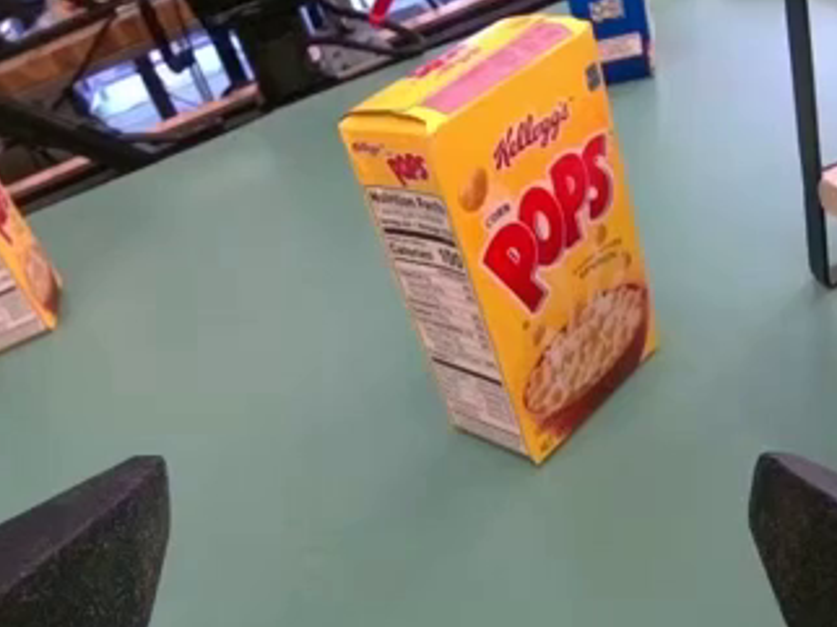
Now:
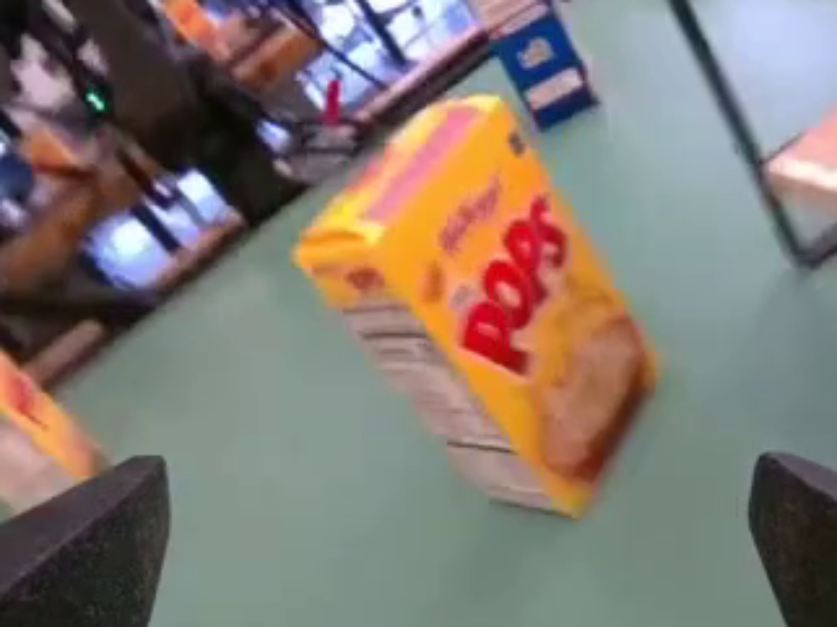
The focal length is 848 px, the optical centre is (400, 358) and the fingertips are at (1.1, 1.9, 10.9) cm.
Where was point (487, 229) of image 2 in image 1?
[541, 154]
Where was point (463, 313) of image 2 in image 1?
[496, 231]
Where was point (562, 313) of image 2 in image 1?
[586, 261]
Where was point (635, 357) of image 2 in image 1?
[638, 326]
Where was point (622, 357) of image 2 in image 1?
[627, 322]
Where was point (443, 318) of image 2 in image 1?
[475, 230]
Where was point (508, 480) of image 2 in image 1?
[484, 411]
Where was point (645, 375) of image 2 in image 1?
[643, 346]
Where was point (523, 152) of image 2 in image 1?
[596, 87]
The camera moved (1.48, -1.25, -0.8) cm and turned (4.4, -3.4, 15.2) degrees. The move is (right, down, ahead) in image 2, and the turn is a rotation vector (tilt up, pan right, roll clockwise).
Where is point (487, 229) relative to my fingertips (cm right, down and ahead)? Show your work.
Match in image 1: (541, 154)
Lens distortion: small
Corrected for the turn = (541, 154) rotated by (-4.4, 3.4, -15.2) degrees = (540, 183)
Disparity in x = 540 - 487 = 53 px
Pixels from centre = 540 - 400 = 140 px
Depth = (focal length · move right - pixels from centre · move ahead) / disparity = (848 · 1.48 - 140 · (-0.8)) / 53 = (1255.04 - (-112)) / 53 = 1367.04 / 53 = 25.8 cm
Right of the camera = (x - centre x) · depth / focal length = (487 - 400) · 25.8 / 848 = 2.6 cm
Down from the camera = (y - centre y) · depth / focal length = (229 - 358) · 25.8 / 848 = -3.9 cm
From the fingertips = (right, down, depth) - fingertips = (2.6, -3.9, 25.8) - (1.1, 1.9, 10.9) = (1.5, -5.8, 14.9) cm
Between the fingers? no
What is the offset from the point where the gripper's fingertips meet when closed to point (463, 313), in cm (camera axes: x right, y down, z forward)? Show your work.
Match in image 1: (496, 231)
Lens distortion: small
Corrected for the turn = (496, 231) rotated by (-4.4, 3.4, -15.2) degrees = (517, 268)
Disparity in x = 517 - 463 = 54 px
Pixels from centre = 517 - 400 = 117 px
Depth = (focal length · move right - pixels from centre · move ahead) / disparity = (848 · 1.48 - 117 · (-0.8)) / 54 = (1255.04 - (-93.6)) / 54 = 1348.64 / 54 = 25.0 cm
Right of the camera = (x - centre x) · depth / focal length = (463 - 400) · 25.0 / 848 = 1.9 cm
Down from the camera = (y - centre y) · depth / focal length = (313 - 358) · 25.0 / 848 = -1.3 cm
From the fingertips = (right, down, depth) - fingertips = (1.9, -1.3, 25.0) - (1.1, 1.9, 10.9) = (0.8, -3.2, 14.1) cm
Between the fingers? no
